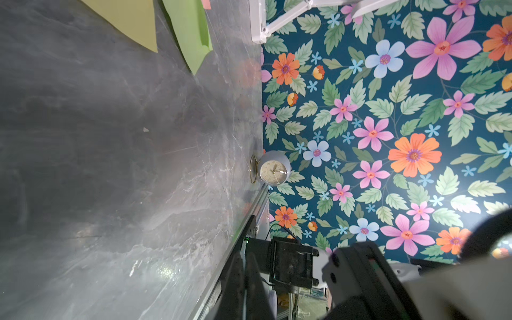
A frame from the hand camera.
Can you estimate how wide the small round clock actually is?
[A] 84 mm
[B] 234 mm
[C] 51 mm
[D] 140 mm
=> [A]
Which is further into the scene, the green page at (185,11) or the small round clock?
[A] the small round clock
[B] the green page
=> [A]
